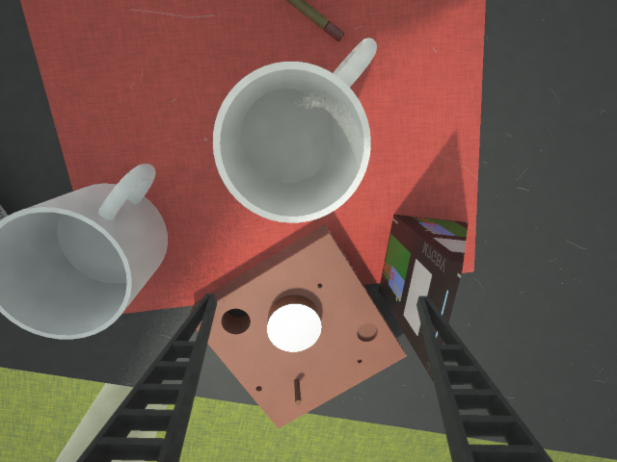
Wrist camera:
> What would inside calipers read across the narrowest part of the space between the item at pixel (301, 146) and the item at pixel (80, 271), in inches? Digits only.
2.1
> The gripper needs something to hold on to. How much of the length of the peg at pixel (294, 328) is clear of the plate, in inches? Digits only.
0.6
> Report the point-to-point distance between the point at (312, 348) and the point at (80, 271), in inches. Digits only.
8.1
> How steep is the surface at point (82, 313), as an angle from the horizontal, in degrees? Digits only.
90
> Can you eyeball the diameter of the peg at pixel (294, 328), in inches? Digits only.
1.7
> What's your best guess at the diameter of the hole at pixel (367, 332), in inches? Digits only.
0.7
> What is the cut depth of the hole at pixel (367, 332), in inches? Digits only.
0.2
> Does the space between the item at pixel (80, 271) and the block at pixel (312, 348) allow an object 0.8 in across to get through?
yes
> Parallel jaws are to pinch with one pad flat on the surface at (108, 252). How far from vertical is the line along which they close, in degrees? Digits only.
0
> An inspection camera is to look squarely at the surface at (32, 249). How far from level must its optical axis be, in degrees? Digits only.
0
